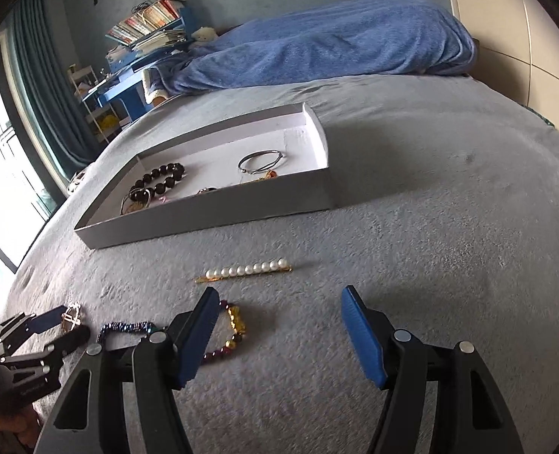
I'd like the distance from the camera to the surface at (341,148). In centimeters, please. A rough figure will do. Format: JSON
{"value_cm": 25}

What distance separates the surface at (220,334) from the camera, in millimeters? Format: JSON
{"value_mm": 125}

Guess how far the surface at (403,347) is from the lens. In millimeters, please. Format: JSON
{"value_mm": 64}

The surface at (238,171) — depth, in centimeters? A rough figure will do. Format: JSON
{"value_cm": 25}

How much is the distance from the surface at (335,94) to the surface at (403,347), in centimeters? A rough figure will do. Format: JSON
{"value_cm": 48}

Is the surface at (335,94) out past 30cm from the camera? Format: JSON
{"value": true}

